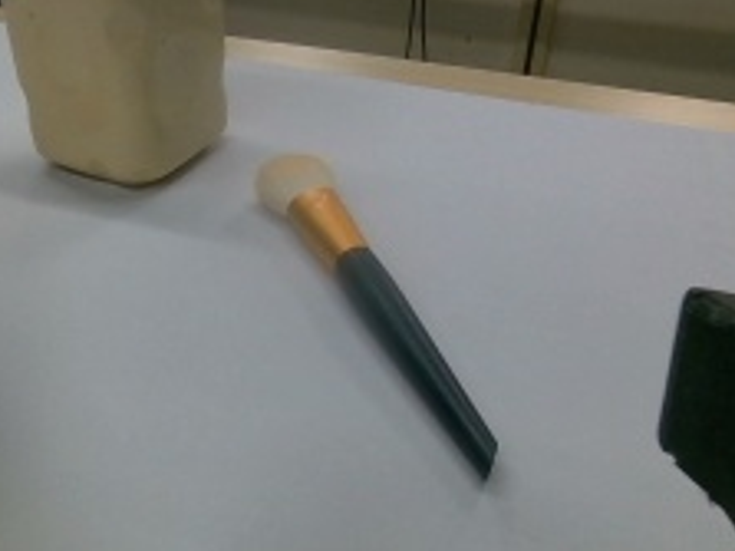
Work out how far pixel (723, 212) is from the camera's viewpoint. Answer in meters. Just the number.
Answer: 0.333
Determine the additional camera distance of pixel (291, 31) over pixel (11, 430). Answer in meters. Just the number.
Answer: 1.416
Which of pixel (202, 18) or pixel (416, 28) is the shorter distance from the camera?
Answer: pixel (202, 18)
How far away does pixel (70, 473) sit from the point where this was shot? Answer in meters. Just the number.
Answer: 0.196
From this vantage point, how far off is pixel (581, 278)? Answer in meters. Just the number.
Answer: 0.288
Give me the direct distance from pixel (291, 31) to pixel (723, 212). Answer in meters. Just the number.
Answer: 1.433
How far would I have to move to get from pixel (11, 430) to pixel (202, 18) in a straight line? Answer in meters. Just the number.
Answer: 0.202
